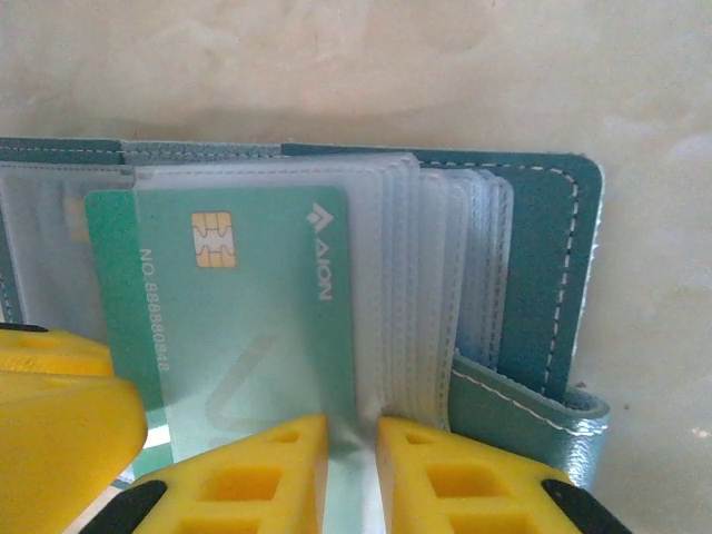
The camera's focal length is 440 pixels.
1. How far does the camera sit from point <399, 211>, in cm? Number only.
7.5
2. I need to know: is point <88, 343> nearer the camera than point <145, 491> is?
No.
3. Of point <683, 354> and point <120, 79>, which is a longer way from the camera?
point <120, 79>
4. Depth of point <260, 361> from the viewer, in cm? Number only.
8.8
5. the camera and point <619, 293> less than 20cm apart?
Yes.
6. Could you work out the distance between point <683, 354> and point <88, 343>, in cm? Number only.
12.8
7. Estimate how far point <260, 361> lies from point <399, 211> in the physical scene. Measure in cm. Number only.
4.1
